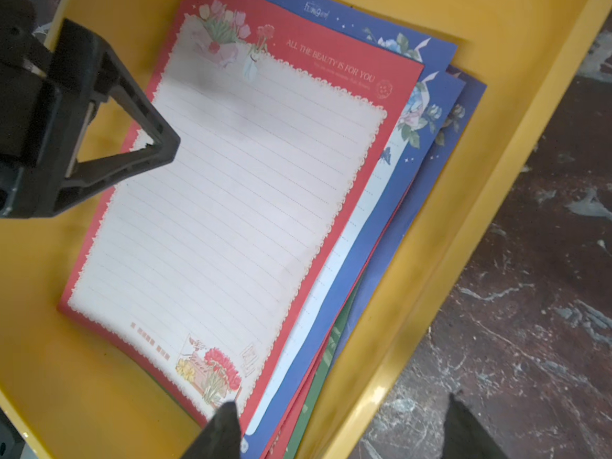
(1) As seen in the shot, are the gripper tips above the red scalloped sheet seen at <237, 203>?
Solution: No.
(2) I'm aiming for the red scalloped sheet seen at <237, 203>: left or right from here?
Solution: Left.
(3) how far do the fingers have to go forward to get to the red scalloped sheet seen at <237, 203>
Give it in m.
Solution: Around 0.146m.
